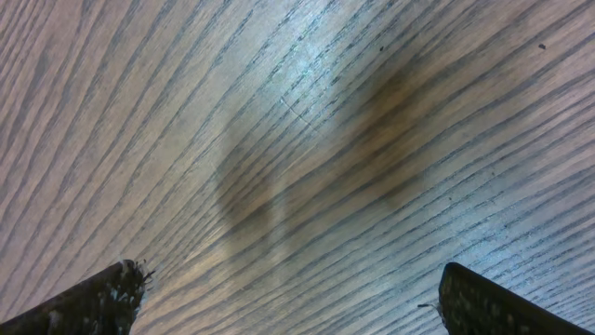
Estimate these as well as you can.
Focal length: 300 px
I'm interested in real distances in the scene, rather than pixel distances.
- direct distance the spot at column 334, row 233–the spot at column 477, row 41: 9.3 cm
- depth of the spot at column 334, row 233: 13.7 cm
- camera depth of the spot at column 443, row 99: 11.1 cm
- the spot at column 97, row 160 farther than the spot at column 589, row 95 by: 5.1 cm
- estimated depth of the spot at column 130, row 285: 8.9 cm
- range to the spot at column 477, row 41: 10.4 cm
